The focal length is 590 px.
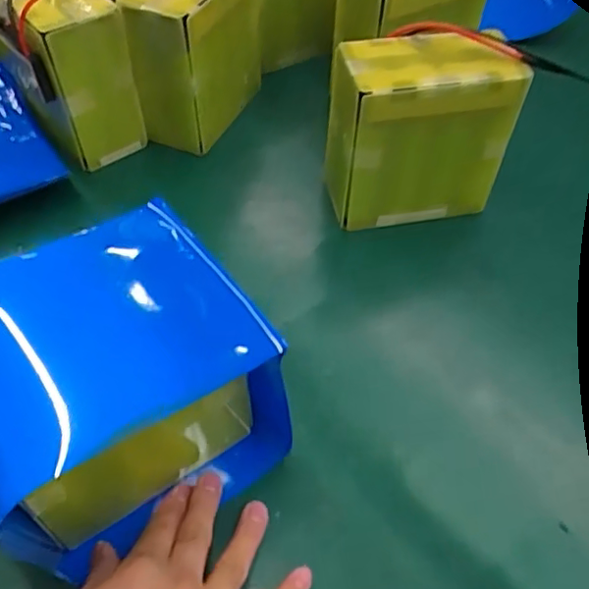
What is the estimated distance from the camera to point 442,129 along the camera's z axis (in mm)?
476

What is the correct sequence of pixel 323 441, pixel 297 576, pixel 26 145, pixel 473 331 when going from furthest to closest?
pixel 26 145, pixel 473 331, pixel 323 441, pixel 297 576

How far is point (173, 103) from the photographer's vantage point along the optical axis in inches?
23.70

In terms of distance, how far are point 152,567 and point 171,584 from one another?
13 millimetres

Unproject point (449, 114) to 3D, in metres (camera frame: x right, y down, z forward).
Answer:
(0.122, -0.142, 0.465)

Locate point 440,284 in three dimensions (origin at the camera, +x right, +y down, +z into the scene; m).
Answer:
(0.131, -0.009, 0.530)

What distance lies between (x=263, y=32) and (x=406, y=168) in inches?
12.22

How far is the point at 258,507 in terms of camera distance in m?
0.378

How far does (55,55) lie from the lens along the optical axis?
493 millimetres

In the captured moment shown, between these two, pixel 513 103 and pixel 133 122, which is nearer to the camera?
pixel 513 103

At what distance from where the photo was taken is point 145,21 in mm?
506

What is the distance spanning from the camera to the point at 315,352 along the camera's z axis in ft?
1.544

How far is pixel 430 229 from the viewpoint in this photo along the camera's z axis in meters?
0.553

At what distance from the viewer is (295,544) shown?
1.234 ft

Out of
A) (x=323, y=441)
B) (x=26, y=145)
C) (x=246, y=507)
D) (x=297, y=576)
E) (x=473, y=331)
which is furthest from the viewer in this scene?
(x=26, y=145)

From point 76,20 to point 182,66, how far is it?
0.094 m

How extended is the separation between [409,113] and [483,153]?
0.088m

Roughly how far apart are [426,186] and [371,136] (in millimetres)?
87

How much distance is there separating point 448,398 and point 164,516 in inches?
9.63

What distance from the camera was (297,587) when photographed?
13.32 inches

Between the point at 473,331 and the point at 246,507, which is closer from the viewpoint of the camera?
the point at 246,507

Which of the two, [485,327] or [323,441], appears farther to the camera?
[485,327]

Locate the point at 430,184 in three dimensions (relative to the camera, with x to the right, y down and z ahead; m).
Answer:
(0.120, -0.098, 0.522)
